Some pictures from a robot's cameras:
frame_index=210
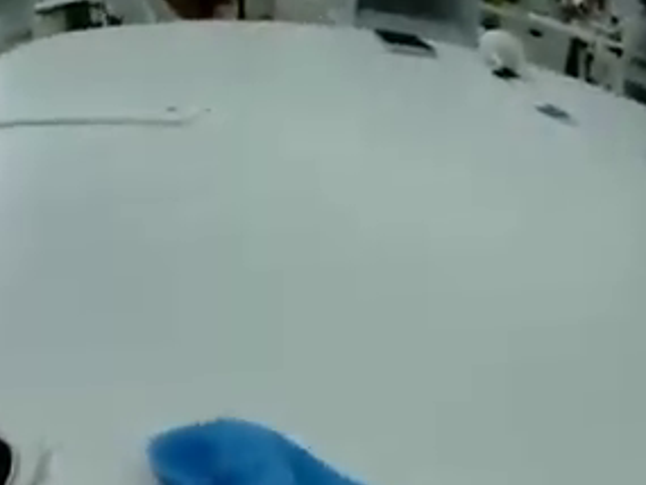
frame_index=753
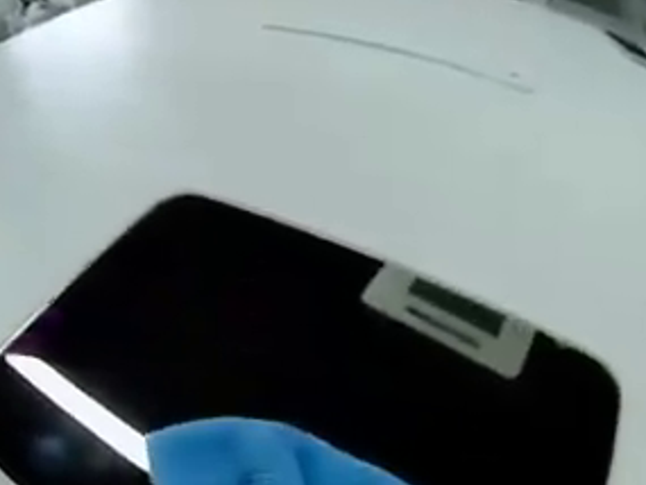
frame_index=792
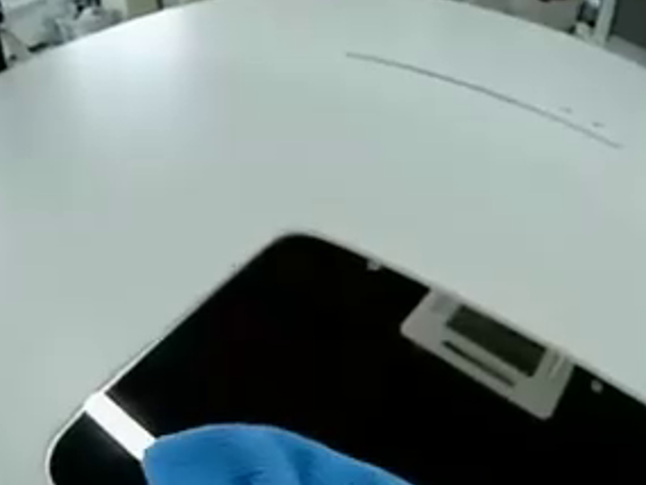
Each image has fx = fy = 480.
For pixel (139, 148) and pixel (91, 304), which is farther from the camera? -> pixel (139, 148)
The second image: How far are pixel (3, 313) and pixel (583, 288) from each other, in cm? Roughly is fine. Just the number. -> 28
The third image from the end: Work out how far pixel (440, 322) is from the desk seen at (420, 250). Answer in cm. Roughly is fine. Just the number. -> 6
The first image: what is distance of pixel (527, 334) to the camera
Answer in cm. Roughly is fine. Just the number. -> 21
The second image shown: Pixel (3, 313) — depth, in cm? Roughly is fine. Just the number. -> 18
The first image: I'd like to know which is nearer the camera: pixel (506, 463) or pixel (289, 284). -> pixel (506, 463)
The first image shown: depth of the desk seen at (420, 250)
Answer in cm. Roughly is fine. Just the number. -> 26
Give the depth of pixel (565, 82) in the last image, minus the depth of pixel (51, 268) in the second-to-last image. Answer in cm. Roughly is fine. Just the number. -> 32
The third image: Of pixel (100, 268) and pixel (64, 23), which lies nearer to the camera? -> pixel (100, 268)
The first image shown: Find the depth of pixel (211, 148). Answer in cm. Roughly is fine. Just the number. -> 35
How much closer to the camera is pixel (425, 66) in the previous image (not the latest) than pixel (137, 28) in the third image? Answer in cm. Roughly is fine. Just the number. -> 26
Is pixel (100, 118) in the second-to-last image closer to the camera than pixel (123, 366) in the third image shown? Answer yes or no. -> no
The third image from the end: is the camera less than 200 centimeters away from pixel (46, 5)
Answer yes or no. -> no
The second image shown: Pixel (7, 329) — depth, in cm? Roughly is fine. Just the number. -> 18
